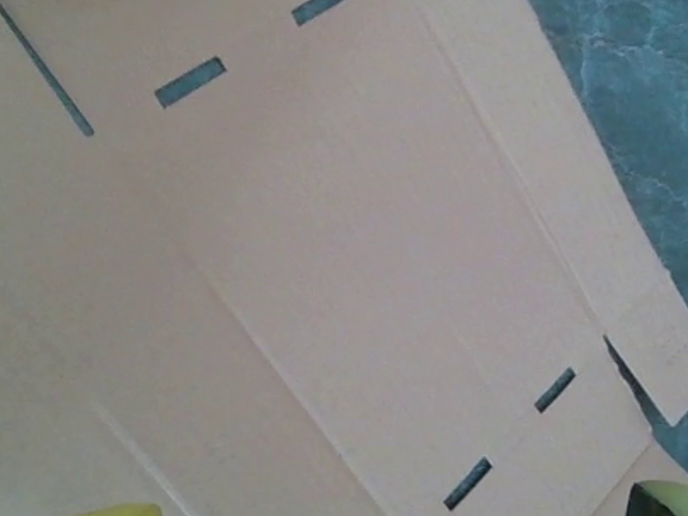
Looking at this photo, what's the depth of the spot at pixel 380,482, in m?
0.198 m
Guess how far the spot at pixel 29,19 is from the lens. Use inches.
6.4 in
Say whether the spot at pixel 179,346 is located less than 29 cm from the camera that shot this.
yep
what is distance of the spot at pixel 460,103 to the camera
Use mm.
212 mm
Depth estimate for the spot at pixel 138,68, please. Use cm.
17.2 cm
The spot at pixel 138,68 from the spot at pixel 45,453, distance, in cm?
9.6 cm
